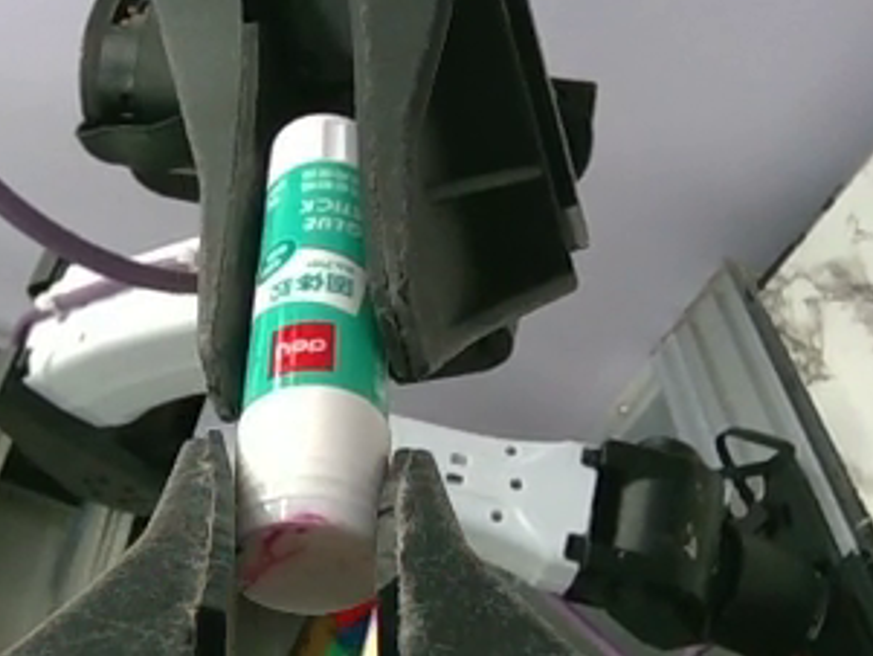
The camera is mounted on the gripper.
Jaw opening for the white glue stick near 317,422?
0.7 in
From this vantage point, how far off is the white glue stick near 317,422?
5.4 in
